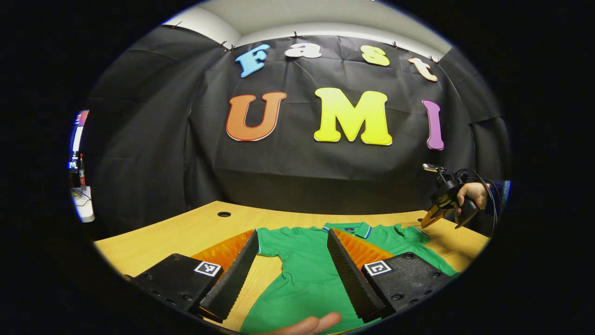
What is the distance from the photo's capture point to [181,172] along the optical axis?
60.3 cm

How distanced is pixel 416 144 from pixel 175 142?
1155 millimetres

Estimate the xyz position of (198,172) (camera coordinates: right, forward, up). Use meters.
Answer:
(-0.507, 0.656, -0.011)

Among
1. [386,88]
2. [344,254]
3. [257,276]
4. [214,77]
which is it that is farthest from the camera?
[214,77]

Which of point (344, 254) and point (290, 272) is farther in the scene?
point (290, 272)

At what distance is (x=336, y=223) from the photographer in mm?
498

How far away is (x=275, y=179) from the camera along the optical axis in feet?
1.988

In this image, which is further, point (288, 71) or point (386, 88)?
point (288, 71)

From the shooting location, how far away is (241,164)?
62.7 centimetres

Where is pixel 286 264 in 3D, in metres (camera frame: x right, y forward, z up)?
(-0.018, 0.245, -0.212)

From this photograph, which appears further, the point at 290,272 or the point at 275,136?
the point at 275,136

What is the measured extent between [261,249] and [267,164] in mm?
399

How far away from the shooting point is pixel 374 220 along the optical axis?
494mm

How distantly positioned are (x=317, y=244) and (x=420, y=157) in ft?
1.986

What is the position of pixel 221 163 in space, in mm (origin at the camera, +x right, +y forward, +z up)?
(-347, 639, 40)

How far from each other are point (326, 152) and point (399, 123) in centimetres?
38.6

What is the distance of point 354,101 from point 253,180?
0.601 meters

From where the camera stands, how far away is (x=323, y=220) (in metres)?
0.523

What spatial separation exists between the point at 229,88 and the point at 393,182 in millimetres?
1011

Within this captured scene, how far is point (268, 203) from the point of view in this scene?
24.66 inches

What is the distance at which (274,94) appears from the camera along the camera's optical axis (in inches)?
25.21

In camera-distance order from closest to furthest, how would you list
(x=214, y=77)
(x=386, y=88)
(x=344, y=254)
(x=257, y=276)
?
(x=344, y=254) → (x=257, y=276) → (x=386, y=88) → (x=214, y=77)

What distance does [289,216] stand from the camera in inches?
21.68
